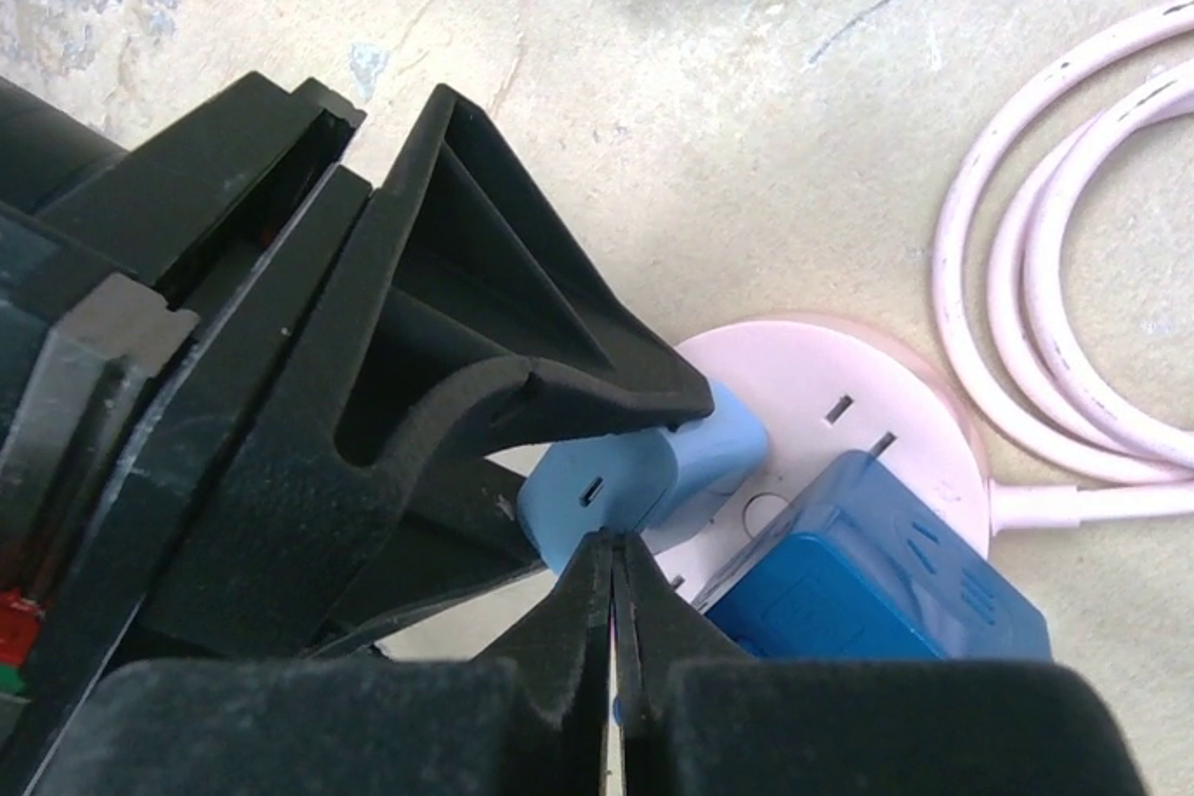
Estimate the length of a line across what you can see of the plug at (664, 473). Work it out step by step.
Actual size ≈ 5.7 cm
Opposite edges: (524, 531), (765, 433)
Apparent size = √((765 − 524)² + (531 − 433)²) = 260 px
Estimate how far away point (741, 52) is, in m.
0.198
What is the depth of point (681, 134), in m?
0.209
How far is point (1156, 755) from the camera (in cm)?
18.6
